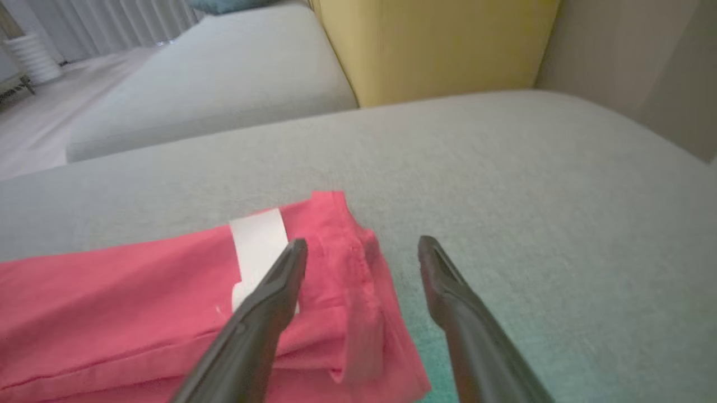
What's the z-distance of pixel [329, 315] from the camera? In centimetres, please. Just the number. 11.6
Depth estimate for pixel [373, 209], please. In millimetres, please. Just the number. 199
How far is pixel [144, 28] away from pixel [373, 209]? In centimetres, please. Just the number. 395.8
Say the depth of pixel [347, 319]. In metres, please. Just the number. 0.113
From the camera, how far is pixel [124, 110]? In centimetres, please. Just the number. 48.7
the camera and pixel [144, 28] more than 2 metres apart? yes
